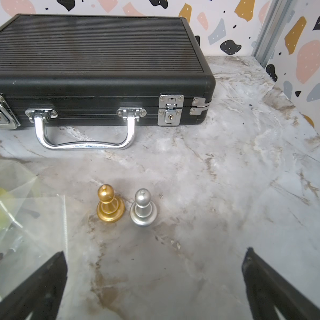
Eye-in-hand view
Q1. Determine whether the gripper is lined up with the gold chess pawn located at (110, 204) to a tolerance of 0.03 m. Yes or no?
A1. No

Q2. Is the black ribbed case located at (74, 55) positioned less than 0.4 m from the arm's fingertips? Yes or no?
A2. Yes

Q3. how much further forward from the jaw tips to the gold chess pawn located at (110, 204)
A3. 5.6 cm

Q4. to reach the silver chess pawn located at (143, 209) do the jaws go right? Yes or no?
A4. No

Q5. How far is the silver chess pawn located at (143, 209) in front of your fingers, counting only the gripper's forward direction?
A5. 5.5 cm

